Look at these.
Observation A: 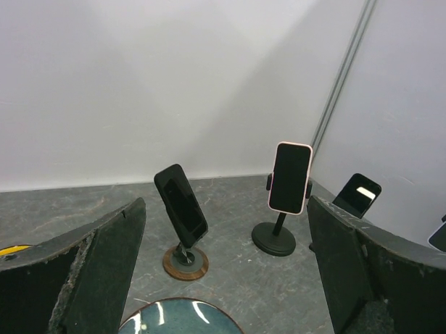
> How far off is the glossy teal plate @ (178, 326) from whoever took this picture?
~448 millimetres
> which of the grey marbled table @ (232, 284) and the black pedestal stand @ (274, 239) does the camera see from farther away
The black pedestal stand
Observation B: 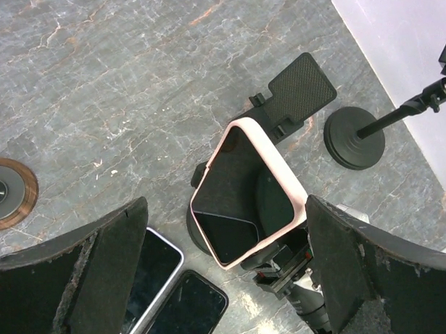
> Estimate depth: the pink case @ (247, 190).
~194 millimetres
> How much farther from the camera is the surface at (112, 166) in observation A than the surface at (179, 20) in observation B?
309 millimetres
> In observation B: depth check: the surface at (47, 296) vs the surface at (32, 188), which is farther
The surface at (32, 188)
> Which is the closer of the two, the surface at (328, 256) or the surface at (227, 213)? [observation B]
The surface at (328, 256)
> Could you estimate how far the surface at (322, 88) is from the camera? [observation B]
~341 millimetres
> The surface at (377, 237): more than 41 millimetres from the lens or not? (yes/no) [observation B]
Yes
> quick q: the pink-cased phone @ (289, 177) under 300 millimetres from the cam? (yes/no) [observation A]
No
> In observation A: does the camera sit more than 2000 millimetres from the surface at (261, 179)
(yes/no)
No
